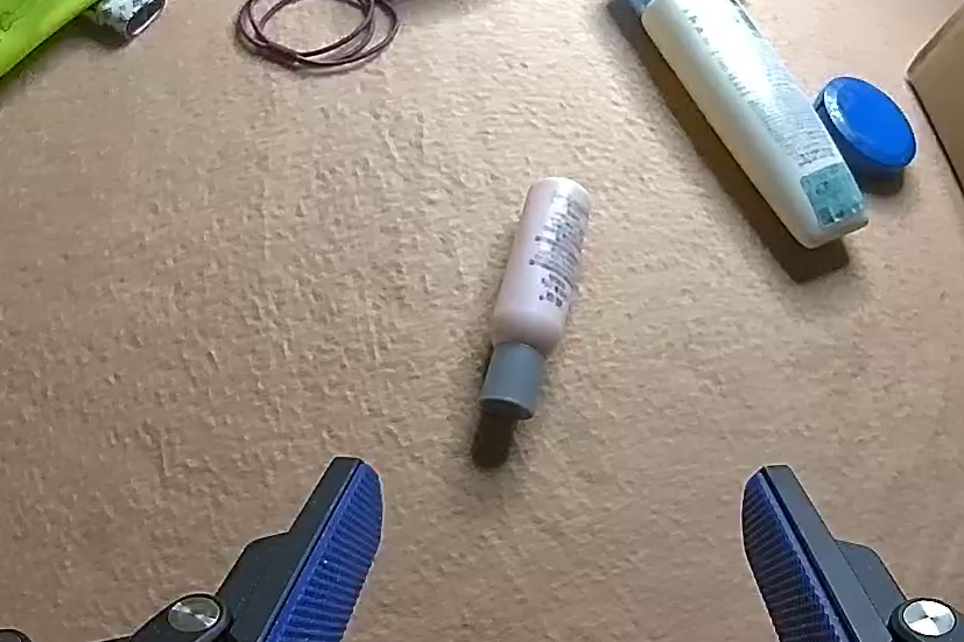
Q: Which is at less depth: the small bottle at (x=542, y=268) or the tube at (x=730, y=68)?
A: The small bottle, it seems.
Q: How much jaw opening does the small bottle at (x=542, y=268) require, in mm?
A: Approximately 20mm.
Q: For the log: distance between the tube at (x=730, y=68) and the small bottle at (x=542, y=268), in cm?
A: Somewhere around 12cm.
